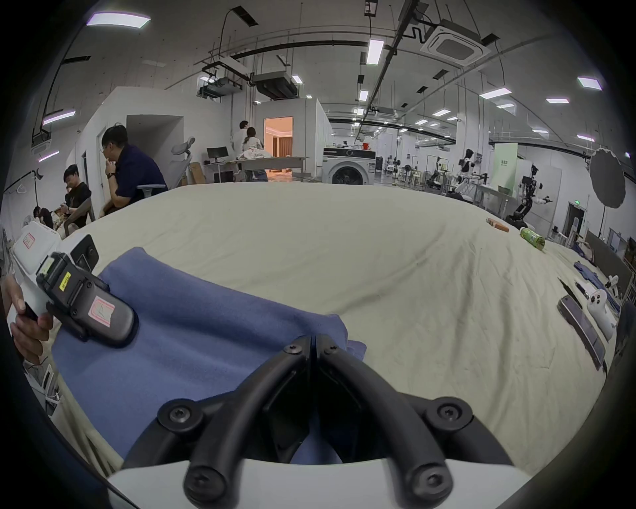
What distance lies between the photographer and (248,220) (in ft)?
1.260

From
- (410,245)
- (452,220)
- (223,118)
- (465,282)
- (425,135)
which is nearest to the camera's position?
(465,282)

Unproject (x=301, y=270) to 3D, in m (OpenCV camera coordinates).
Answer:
(-0.020, 0.019, 0.232)

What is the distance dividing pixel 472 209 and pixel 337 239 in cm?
86.5

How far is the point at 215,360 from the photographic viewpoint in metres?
0.153

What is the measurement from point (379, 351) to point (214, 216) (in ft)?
1.463

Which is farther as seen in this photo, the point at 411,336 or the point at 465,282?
the point at 465,282

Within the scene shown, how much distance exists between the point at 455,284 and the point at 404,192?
2.587ft

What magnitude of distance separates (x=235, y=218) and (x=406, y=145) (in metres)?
8.455

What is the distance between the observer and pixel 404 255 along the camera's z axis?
0.267m

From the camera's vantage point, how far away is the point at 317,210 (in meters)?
0.454

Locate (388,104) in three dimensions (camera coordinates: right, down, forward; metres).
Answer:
(3.082, -6.614, 6.191)

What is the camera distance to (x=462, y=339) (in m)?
0.132

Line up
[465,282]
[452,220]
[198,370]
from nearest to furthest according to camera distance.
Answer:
[198,370] → [465,282] → [452,220]

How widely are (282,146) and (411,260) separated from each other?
7469mm

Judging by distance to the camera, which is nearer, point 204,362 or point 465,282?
point 204,362

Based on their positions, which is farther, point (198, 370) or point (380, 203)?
point (380, 203)

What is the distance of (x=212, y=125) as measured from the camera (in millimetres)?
4602

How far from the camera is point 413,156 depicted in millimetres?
6451

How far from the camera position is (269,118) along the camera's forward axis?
5.583 m

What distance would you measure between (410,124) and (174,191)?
9.039 metres

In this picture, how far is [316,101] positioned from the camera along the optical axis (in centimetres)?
515.8

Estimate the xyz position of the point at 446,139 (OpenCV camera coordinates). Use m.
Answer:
(5.485, -4.935, 5.825)
